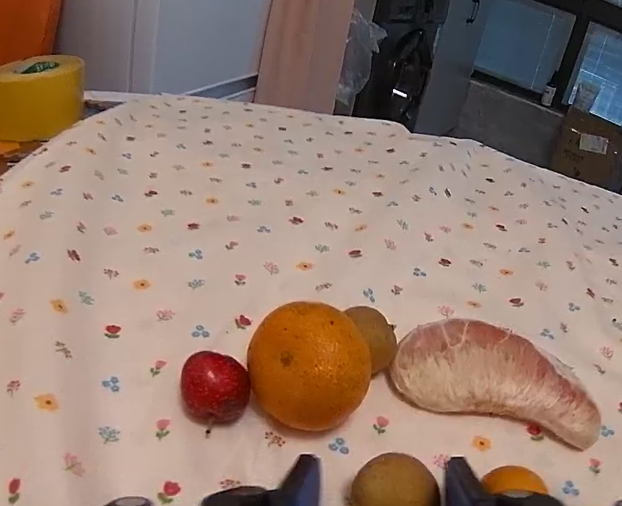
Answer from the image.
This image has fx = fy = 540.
How do the spot at pixel (367, 129) and the spot at pixel (428, 113) compare, which is closer to the camera?
Answer:
The spot at pixel (367, 129).
I need the depth offset of the spot at pixel (471, 65) relative to the spot at pixel (274, 483), please.
Answer:
235.9 cm.
How far is the spot at pixel (466, 353) to the spot at pixel (104, 152)?
Answer:
25.1 cm.
